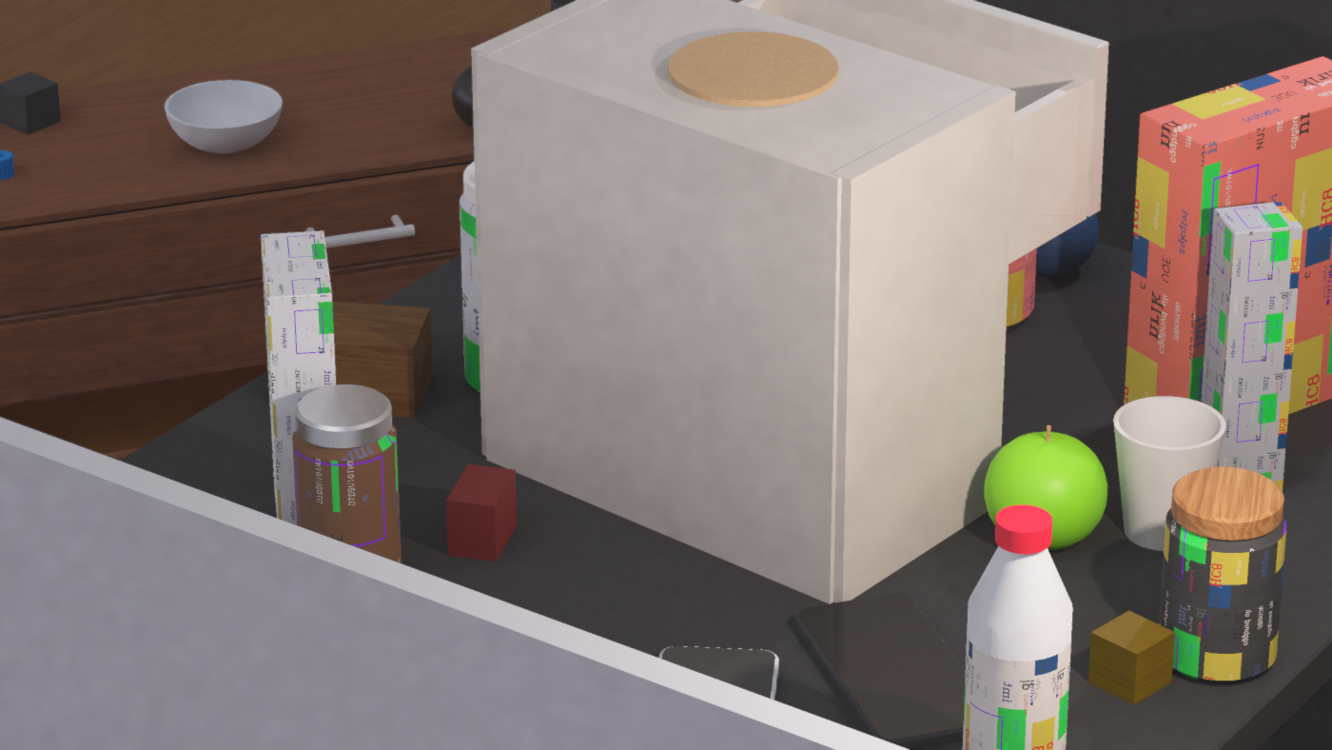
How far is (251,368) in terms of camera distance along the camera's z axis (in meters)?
4.307

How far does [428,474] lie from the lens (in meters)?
2.613

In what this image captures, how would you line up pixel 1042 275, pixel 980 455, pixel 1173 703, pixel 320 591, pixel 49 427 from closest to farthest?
1. pixel 320 591
2. pixel 1173 703
3. pixel 980 455
4. pixel 1042 275
5. pixel 49 427

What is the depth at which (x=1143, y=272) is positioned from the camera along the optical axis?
8.592 feet

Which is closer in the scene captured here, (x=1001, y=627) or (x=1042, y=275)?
(x=1001, y=627)

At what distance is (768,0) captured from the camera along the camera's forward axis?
8.771ft

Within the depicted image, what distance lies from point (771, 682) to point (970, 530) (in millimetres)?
226

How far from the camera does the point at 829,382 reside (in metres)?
2.405

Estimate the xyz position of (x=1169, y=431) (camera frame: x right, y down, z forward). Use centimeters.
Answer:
(30.8, 3.5, 254.6)

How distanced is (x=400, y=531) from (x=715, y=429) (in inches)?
7.79

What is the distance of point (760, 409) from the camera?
2450 millimetres

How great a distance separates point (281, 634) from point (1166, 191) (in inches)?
26.70

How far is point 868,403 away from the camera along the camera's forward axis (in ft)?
7.956

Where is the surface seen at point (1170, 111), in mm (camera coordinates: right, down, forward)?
(313, -163, 2578)

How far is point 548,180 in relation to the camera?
98.31 inches

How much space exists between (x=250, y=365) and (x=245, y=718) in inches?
73.71

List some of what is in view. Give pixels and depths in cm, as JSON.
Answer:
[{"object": "box", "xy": [1221, 169], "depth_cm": 255.0}, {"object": "bottle", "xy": [1018, 641], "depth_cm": 221.1}]
